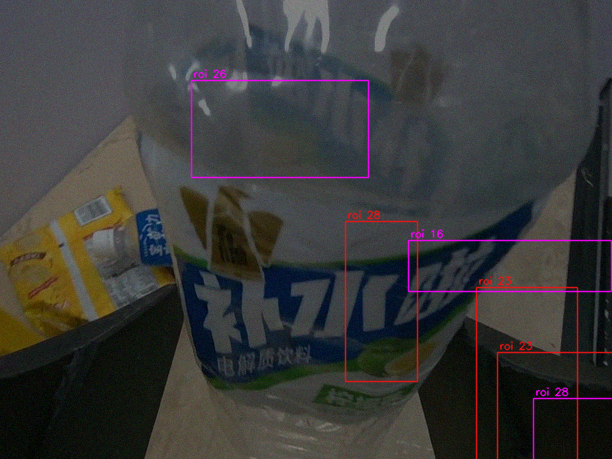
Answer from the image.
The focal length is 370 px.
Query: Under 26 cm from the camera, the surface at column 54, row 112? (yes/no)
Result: no
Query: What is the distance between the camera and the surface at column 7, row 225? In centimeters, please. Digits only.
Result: 52.0
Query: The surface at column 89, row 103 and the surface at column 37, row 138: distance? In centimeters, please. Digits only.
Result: 9.7
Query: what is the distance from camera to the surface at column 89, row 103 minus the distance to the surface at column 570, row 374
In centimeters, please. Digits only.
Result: 51.1
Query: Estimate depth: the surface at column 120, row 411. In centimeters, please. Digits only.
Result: 9.6
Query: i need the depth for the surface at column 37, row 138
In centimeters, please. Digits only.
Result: 52.4
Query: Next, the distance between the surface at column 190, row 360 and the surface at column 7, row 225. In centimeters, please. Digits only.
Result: 35.5
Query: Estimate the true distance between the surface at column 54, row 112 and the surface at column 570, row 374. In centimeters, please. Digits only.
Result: 66.1
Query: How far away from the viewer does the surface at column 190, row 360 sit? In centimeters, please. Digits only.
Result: 40.0
